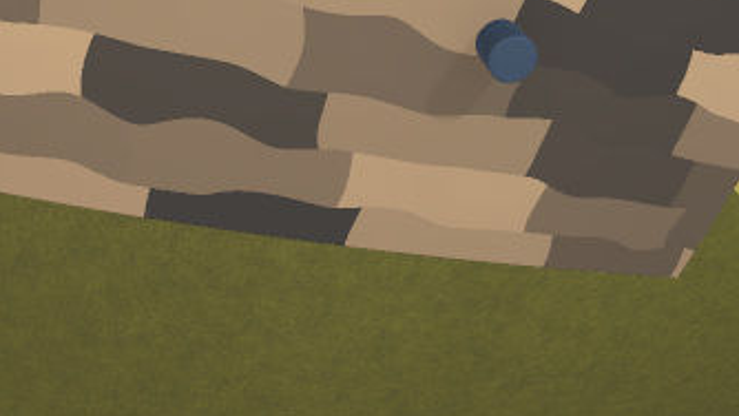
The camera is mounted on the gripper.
Q: What's the depth of the spot at pixel column 80, row 36 in this frame? Report lengths in cm.
A: 31.9
Q: Estimate how far the spot at pixel column 43, row 12 lies from the cylinder seen at column 505, row 52 in the physical scene. Report lengths in cm.
A: 24.6
Q: Could you tell me how far apart the spot at pixel column 80, row 36 and the spot at pixel column 414, row 370 really are? Report lengths in cm.
A: 167.5
